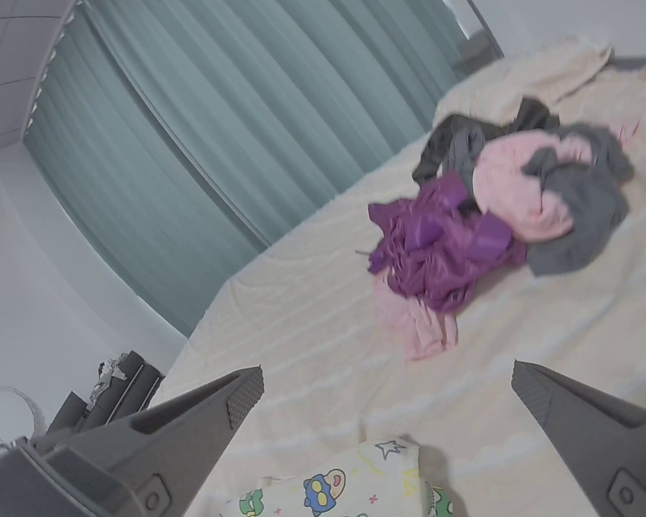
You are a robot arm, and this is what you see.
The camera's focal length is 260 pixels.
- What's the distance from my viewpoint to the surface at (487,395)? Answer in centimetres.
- The depth is 19.5 centimetres.
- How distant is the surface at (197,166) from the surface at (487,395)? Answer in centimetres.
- Estimated: 188.1 centimetres.
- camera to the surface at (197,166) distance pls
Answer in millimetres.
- Its depth is about 1639 millimetres.
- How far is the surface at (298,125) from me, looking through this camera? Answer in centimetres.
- Maybe 140.6 centimetres.
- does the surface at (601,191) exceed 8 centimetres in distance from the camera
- yes
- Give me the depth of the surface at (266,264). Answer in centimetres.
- Approximately 124.3 centimetres.
